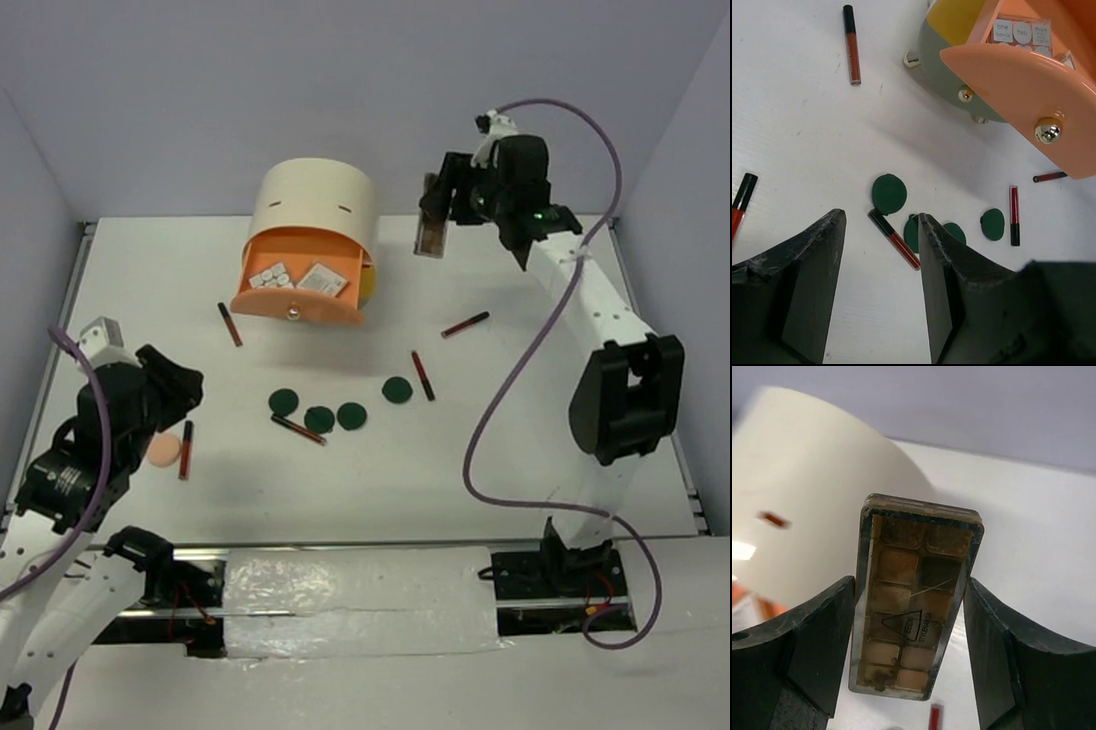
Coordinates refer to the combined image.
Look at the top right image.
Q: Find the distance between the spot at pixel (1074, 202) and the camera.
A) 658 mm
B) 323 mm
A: A
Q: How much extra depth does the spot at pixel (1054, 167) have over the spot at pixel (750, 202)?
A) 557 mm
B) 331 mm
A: B
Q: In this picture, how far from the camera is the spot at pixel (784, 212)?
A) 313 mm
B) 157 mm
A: A
